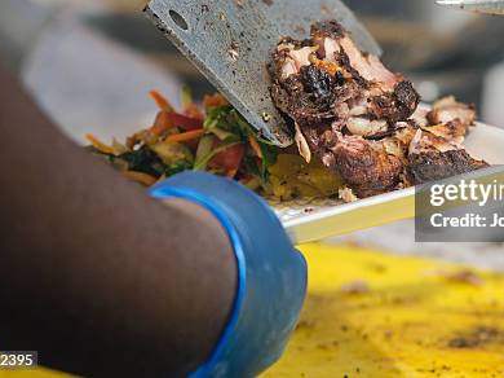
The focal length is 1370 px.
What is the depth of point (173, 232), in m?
0.649
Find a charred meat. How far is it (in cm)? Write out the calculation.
Pixel: (365, 114)
Edge pixels: (274, 57), (465, 171)
Span in the image = √((465 - 274)² + (171 - 57)²) = 222 px
Actual span ≈ 13.4 cm
Depth = focal length · actual span / span in the image = 1370 · 13.4 / 222 = 82.7 cm
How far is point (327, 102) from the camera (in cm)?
82.2
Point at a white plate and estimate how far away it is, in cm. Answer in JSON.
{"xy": [405, 200], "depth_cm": 77.6}
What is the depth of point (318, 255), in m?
1.108
